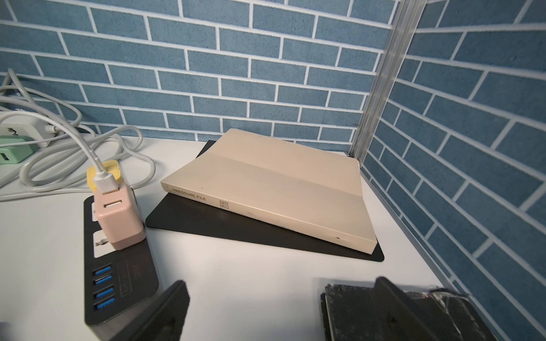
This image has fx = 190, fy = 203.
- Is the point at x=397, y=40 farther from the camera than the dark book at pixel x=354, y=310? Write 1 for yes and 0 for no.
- 1
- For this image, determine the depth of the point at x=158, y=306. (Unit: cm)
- About 7.5cm
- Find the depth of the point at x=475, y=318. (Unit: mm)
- About 178mm
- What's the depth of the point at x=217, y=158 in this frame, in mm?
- About 353mm
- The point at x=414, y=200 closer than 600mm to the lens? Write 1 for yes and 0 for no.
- 1
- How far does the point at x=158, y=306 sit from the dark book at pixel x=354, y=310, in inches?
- About 6.6in
